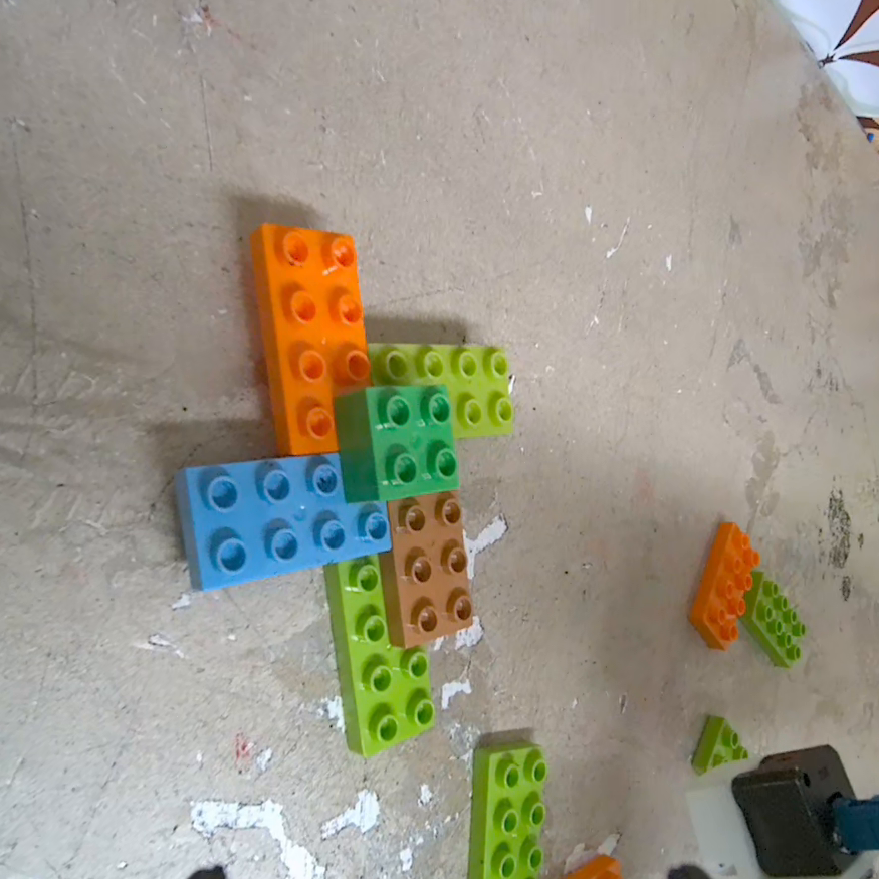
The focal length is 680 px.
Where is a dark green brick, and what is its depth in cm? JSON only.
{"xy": [399, 441], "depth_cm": 20.4}
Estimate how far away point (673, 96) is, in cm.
38.4
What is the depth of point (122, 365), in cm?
18.8
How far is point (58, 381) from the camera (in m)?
0.178
